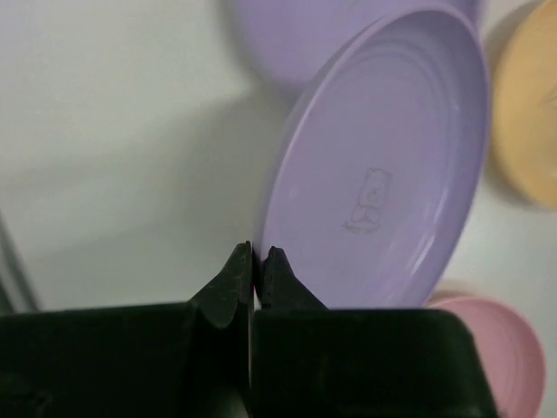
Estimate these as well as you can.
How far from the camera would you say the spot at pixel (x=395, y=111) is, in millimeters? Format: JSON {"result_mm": 174}
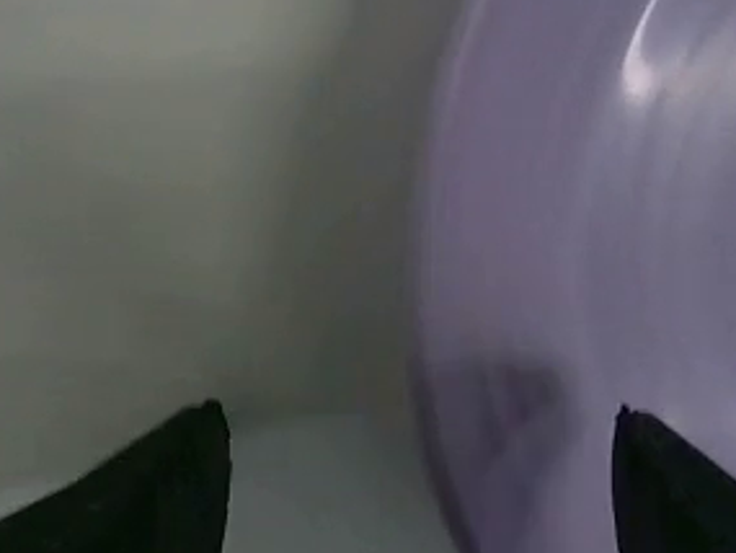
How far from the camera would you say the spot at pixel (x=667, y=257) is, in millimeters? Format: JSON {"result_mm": 143}
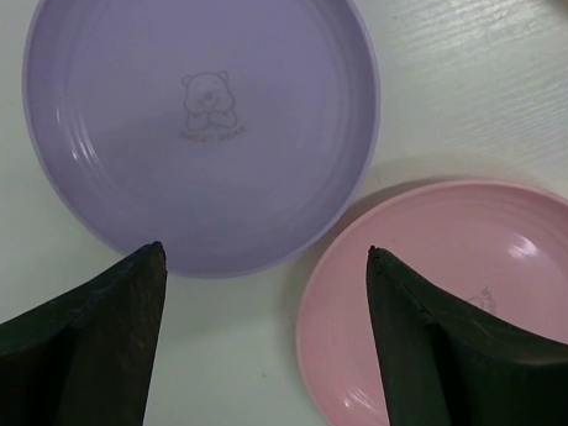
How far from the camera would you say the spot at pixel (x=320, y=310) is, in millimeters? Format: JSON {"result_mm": 312}
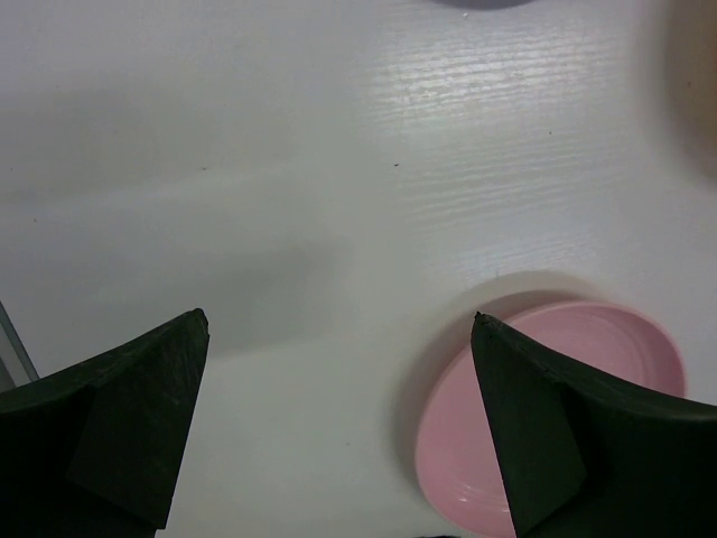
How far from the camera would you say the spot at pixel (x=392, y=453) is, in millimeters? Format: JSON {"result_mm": 317}
